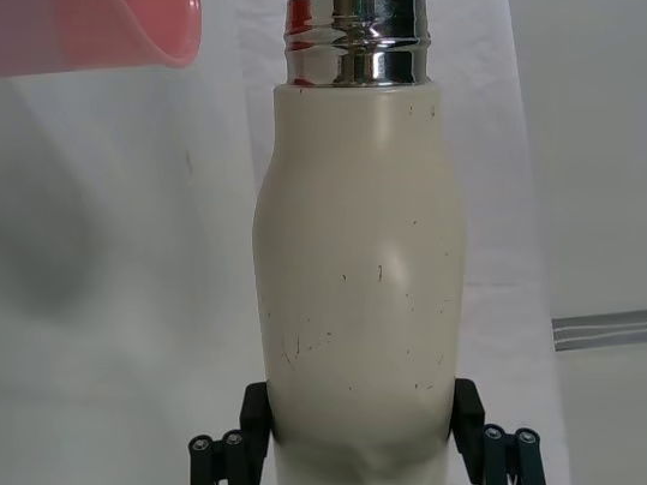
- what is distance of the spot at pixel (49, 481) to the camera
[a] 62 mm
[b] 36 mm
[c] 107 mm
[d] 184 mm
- d
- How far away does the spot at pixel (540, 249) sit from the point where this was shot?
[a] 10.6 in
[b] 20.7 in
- b
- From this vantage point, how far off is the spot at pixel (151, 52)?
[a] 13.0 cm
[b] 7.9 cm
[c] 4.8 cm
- a
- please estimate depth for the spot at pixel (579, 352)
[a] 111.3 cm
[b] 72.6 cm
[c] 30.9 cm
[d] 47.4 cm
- b
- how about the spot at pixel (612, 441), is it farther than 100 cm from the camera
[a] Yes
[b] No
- b
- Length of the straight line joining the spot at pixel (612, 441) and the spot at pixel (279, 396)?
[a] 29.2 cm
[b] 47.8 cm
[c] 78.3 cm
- c
